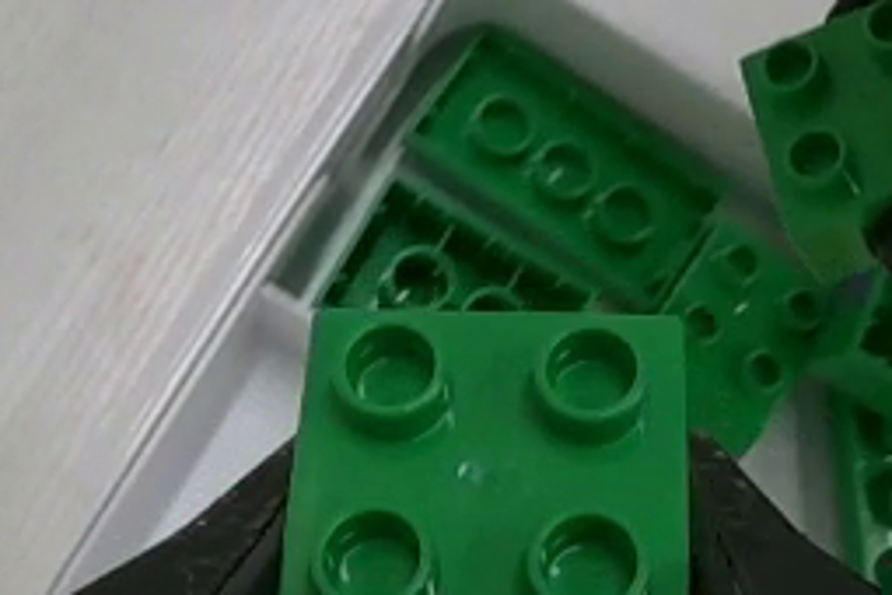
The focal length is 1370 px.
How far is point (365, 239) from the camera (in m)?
0.27
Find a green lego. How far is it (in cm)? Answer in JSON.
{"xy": [487, 481], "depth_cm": 10.8}
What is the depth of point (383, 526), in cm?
10.6
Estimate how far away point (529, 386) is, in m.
0.11
